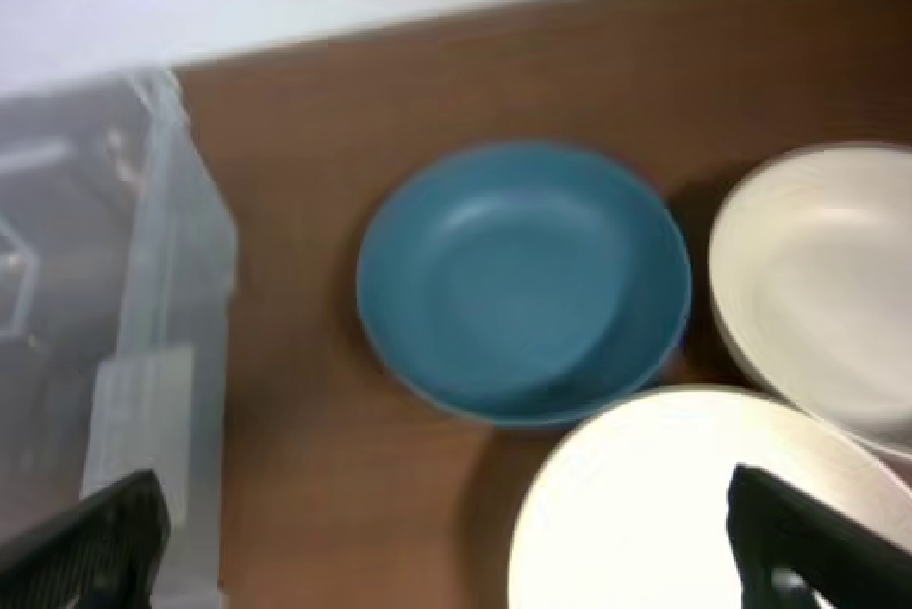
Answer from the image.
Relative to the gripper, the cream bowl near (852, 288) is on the right.
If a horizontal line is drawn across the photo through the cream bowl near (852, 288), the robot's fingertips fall below it.
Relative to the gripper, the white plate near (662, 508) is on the right.
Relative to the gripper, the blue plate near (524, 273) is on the right.
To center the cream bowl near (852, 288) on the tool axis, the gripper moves 11 inches right and 3 inches down.
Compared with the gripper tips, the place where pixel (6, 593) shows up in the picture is lower.
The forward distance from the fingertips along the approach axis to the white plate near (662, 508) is 6 inches.
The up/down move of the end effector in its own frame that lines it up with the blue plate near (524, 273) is 3 inches down.
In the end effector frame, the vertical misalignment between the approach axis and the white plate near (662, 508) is 6 inches down.
